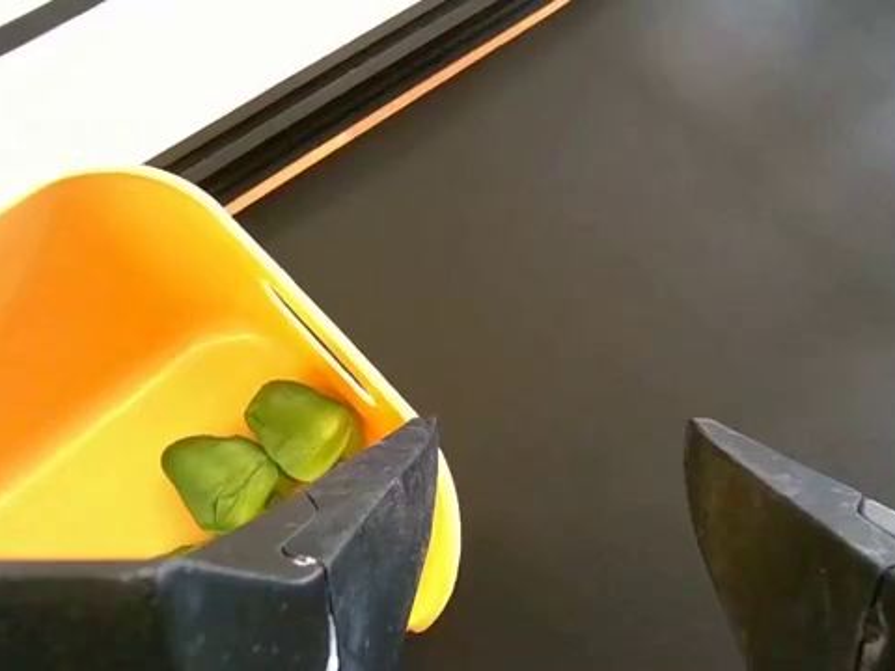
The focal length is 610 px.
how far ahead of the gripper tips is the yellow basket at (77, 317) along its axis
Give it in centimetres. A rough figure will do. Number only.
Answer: 8
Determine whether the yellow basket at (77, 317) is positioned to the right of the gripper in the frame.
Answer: no
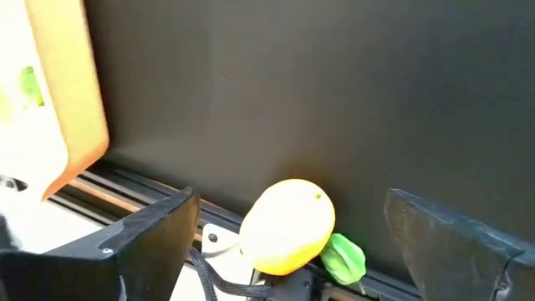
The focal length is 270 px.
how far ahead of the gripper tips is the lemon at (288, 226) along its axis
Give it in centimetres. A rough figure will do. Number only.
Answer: 6
